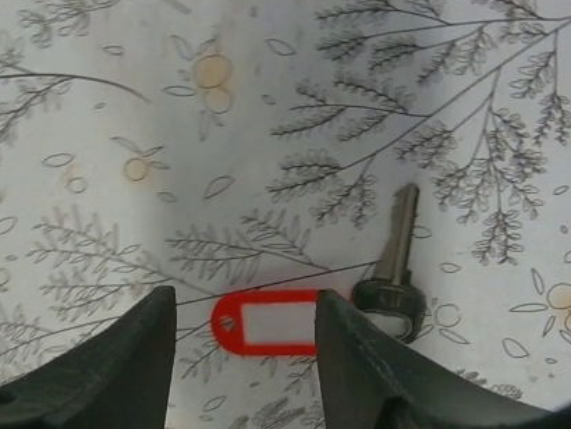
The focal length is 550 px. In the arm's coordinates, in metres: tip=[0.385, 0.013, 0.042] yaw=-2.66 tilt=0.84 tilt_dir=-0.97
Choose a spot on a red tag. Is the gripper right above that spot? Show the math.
Red tag: pixel (252, 322)
Going straight down, the gripper lands at: (259, 285)
Gap right in the image ≈ -0.002 m
Gap up in the image ≈ -0.012 m
Image right, in the arm's axes = (cos(yaw), sin(yaw)) = (cos(-2.66), sin(-2.66)) = (-0.886, -0.463)
Image up, in the arm's axes = (-sin(yaw), cos(yaw)) = (0.463, -0.886)
Move = gap right * image right + gap up * image up = -0.002 * (-0.886, -0.463) + (-0.012) * (0.463, -0.886) = (-0.004, 0.012) m
Goal = tip + move = (0.385, 0.013) + (-0.004, 0.012) = (0.381, 0.025) m
Length of the move = sqrt((-0.004)^2 + 0.012^2) = 0.013 m
Lined up (within 0.02 m)? 0.013 < 0.02, so yes
